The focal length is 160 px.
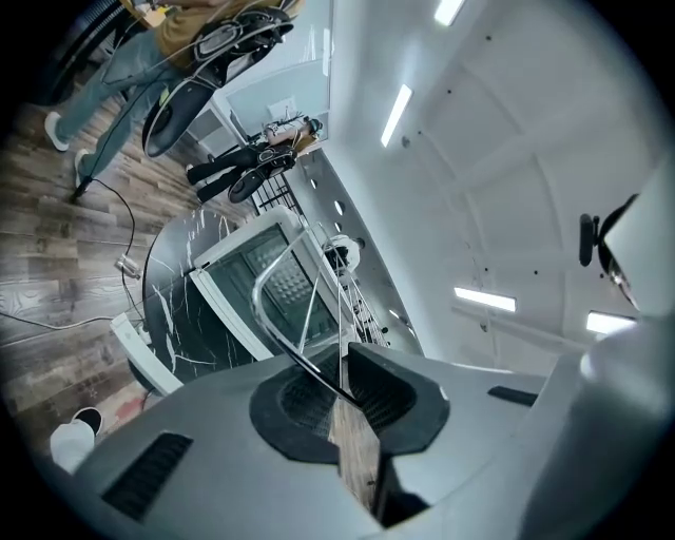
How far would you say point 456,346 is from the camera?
13.608ft

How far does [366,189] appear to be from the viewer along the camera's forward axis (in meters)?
3.527

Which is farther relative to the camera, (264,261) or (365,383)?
(264,261)

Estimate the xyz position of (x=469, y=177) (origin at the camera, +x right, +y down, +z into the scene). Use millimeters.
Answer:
(2237, -1573, 2110)

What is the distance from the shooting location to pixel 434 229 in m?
3.453

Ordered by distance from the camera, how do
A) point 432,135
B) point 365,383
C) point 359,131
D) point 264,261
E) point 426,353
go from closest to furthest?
point 365,383 < point 264,261 < point 432,135 < point 359,131 < point 426,353

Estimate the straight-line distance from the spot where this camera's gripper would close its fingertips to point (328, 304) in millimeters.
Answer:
263

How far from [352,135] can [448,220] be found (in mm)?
3093

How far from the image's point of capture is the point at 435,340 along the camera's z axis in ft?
13.435

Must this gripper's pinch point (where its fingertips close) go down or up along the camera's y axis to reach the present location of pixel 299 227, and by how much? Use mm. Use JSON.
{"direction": "up", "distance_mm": 139}

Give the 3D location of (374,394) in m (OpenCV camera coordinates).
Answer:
(0.019, 0.071, 0.075)

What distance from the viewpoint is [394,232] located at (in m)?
3.675

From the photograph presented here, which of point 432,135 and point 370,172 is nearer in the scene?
point 432,135

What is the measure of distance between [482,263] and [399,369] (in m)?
3.868

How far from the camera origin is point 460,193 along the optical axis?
246.7 centimetres

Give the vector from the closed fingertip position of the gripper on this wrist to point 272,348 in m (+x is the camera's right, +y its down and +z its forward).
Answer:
(-0.205, 0.179, 0.302)

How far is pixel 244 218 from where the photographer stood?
2620 mm

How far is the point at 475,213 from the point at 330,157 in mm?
3354

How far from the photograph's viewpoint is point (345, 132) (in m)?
3.319

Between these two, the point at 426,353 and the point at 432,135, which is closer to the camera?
the point at 432,135

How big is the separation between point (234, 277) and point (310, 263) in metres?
0.256

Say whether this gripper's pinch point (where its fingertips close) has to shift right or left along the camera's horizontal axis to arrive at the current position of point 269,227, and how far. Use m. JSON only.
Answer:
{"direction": "left", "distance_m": 0.156}

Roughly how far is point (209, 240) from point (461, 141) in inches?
135.73

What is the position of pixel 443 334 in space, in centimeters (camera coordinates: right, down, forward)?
(304.3, 199.2, 408.1)

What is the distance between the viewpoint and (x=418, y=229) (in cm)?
363.2

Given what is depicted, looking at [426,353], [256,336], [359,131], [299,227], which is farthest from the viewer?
[426,353]

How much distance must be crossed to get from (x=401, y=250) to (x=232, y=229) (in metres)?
3.693
